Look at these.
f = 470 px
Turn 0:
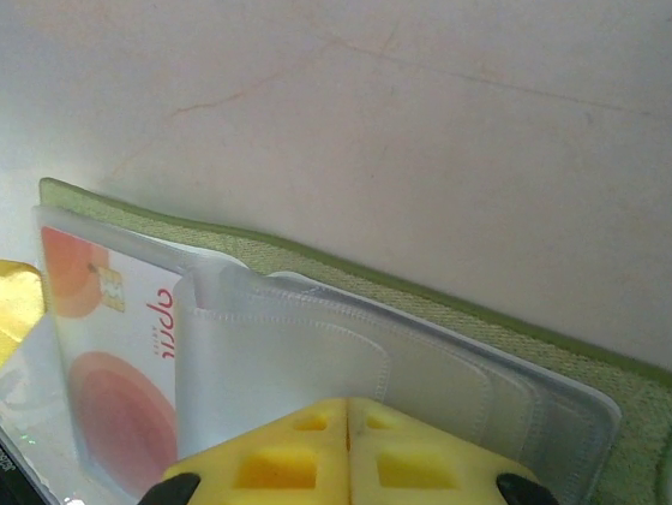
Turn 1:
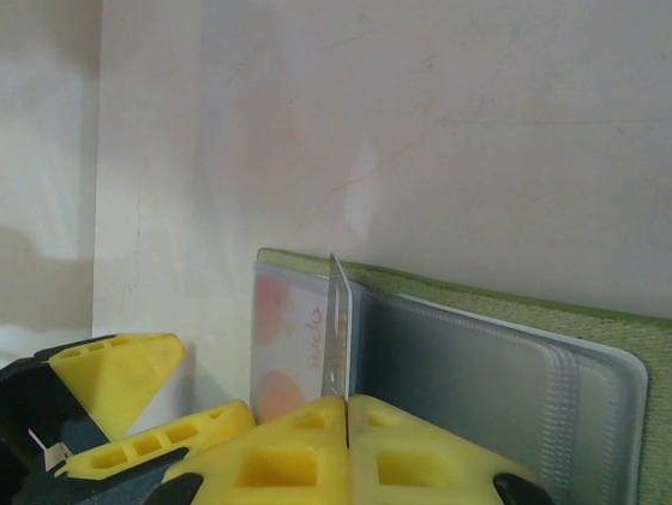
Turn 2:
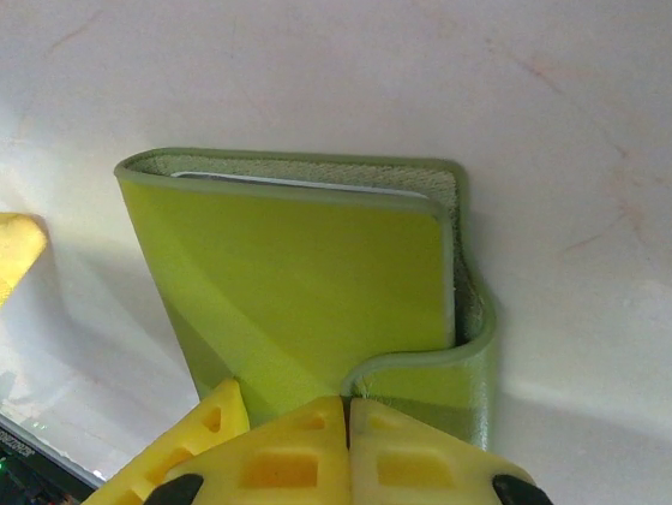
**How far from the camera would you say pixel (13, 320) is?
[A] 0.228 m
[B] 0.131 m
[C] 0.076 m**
[A] 0.228 m

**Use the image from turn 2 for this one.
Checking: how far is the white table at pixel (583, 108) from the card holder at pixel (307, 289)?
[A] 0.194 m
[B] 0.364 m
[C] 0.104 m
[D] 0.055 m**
[D] 0.055 m

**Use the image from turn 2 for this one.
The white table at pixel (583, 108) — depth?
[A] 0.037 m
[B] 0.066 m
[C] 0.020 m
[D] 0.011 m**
[B] 0.066 m

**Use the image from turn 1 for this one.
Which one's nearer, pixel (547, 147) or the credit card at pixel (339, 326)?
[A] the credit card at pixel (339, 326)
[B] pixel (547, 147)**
[B] pixel (547, 147)

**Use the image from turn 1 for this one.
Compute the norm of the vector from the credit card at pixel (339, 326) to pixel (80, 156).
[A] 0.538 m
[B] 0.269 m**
[A] 0.538 m

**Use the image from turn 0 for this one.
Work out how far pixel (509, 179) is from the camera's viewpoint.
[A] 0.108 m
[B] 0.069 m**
[B] 0.069 m

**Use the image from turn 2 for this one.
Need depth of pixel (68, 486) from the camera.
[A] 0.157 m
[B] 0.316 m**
[B] 0.316 m

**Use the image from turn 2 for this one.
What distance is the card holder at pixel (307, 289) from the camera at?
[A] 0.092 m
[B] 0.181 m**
[A] 0.092 m

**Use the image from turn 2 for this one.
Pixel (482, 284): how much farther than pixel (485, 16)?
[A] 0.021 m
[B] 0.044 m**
[A] 0.021 m

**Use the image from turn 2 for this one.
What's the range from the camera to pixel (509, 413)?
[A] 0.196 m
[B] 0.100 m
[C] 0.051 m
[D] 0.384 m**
[B] 0.100 m

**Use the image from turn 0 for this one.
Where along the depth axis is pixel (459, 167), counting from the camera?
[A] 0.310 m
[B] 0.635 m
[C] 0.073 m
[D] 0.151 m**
[C] 0.073 m

